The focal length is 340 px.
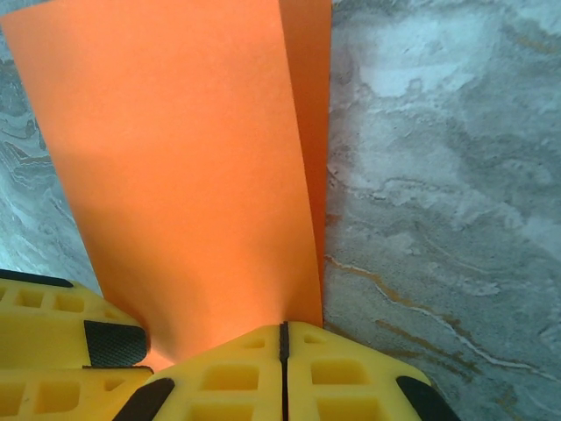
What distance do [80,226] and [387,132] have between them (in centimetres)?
11.9

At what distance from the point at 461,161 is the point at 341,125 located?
2.6 centimetres

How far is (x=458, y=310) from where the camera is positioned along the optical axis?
71 millimetres

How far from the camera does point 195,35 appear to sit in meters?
0.080

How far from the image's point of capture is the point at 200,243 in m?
0.102

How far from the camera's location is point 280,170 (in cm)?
8.3

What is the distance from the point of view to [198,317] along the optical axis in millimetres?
112

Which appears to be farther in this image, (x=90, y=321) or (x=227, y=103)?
(x=90, y=321)

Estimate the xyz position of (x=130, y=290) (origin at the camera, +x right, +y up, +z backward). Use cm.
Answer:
(-5.6, -3.0, -12.7)

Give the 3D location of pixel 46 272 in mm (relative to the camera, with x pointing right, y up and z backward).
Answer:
(-117, -31, -169)

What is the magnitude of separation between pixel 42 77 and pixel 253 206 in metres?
0.086

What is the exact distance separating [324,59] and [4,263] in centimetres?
21.9

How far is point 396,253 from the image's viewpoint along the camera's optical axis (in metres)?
0.075

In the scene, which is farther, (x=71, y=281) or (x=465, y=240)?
(x=71, y=281)

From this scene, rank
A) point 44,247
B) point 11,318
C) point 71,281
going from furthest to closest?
1. point 44,247
2. point 71,281
3. point 11,318

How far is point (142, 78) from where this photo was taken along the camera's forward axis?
0.093 metres

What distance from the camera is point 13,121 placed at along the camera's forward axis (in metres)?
0.157

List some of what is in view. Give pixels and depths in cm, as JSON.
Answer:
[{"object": "sheet", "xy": [184, 167], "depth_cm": 9.6}]
